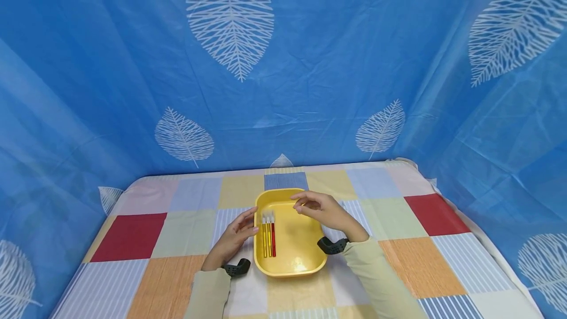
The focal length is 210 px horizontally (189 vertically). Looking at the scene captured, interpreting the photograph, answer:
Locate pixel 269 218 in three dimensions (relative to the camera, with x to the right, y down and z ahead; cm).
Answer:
(-3.5, 18.5, 58.6)

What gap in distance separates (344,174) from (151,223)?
0.620m

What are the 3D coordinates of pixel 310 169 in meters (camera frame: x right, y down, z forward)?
(0.103, 0.040, 0.739)

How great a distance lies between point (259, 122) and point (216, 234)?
0.367 metres

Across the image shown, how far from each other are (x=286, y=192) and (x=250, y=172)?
0.187m

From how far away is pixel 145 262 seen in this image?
1.664ft

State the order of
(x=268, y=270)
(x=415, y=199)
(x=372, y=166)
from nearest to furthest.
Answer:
(x=268, y=270) < (x=415, y=199) < (x=372, y=166)

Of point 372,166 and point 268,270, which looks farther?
point 372,166

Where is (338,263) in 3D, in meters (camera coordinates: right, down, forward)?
(0.137, 0.277, 0.498)

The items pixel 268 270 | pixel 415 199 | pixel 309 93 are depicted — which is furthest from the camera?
pixel 415 199

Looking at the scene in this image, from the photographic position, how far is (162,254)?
520mm

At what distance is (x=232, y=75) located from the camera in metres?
0.495

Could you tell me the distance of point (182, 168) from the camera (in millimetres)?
720

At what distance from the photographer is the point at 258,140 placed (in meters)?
0.668

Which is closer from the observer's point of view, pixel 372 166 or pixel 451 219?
pixel 451 219

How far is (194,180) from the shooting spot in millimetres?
706

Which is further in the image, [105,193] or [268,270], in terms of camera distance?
[105,193]

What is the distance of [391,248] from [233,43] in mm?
658

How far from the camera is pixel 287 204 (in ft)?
1.978

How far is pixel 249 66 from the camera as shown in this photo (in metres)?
0.485

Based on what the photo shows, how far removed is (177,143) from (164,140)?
3.5 cm

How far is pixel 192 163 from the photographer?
0.708 meters

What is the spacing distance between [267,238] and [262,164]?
29.4 cm
